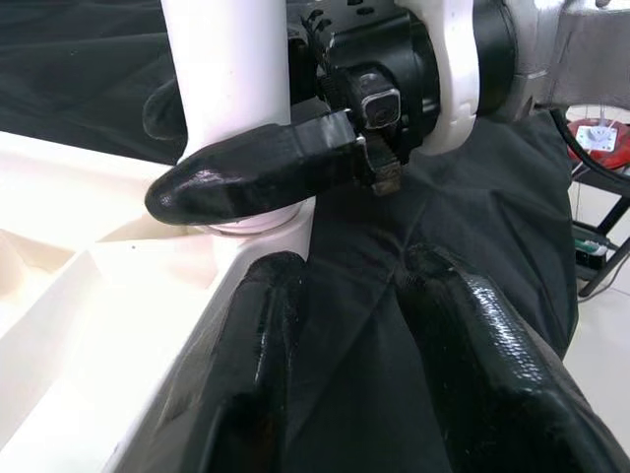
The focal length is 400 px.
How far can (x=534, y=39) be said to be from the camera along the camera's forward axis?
0.124 meters

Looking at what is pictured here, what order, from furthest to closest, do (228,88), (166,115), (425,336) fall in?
(166,115) → (228,88) → (425,336)

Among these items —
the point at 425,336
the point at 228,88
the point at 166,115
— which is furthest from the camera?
the point at 166,115

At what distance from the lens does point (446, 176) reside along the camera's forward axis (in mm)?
239

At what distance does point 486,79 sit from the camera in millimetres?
128

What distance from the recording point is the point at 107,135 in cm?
23.7

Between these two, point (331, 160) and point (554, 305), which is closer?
point (331, 160)

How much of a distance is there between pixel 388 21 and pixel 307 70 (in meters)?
0.035

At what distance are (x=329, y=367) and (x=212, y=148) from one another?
3.69 inches

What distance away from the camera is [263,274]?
0.293ft

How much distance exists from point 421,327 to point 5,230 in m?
0.170

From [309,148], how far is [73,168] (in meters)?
0.096

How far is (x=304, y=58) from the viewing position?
13.9cm

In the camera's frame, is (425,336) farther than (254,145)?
No

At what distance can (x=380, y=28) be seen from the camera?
4.58 inches

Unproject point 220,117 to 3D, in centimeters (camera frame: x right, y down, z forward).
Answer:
(-2.8, -3.4, 11.6)

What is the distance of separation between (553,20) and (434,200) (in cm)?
11.2

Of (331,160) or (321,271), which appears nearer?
(331,160)

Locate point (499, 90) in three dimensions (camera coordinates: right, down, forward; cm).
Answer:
(6.0, -4.9, 13.4)

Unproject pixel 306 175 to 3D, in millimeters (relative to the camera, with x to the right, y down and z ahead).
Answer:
(-3, -17, 115)

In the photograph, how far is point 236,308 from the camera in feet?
0.237

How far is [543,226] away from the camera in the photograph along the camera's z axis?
221 millimetres

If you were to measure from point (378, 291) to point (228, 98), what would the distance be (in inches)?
4.19
